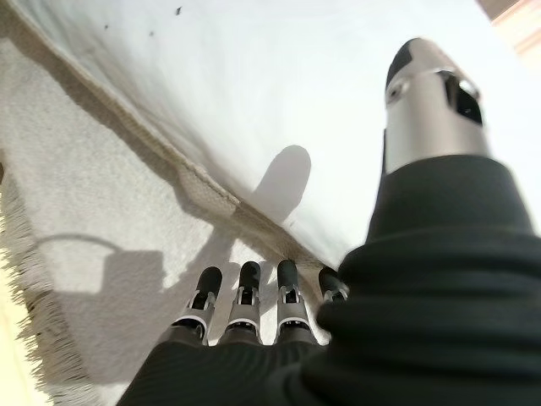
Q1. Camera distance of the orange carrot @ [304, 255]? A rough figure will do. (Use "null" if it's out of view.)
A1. null

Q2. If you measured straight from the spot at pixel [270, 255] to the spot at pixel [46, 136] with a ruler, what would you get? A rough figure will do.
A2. 0.17m

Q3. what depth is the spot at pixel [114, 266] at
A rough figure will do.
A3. 0.17m

